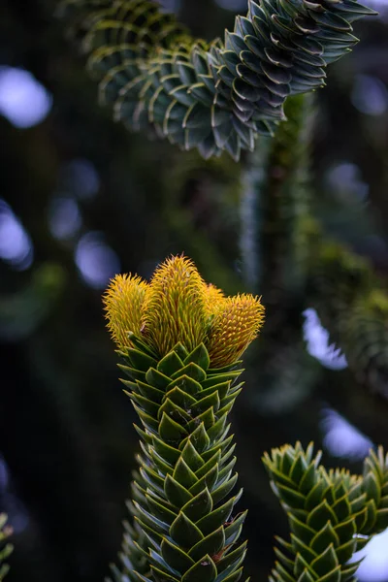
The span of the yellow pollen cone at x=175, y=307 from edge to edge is 2.1 inches.
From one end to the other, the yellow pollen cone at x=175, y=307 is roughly 3.3 inches.
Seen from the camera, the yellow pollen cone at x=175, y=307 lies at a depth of 36.2 inches.
